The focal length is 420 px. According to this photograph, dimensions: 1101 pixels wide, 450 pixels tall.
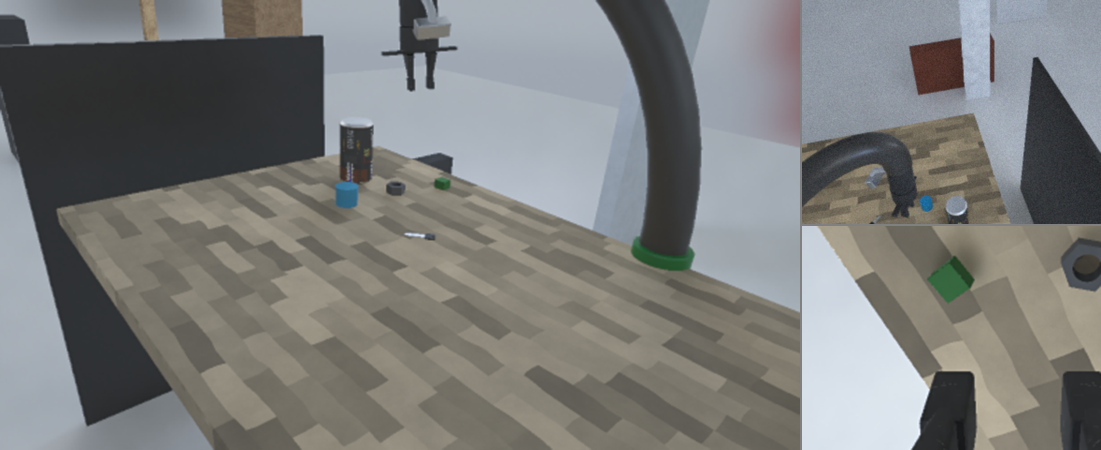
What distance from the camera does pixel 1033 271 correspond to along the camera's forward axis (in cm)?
30.8

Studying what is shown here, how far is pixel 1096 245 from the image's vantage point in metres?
0.274

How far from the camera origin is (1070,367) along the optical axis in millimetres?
339

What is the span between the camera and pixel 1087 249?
274 mm

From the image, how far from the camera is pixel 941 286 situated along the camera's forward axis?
312mm

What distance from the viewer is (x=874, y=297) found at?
350 millimetres

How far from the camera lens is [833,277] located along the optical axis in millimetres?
1148

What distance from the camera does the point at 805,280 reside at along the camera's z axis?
1.174 m
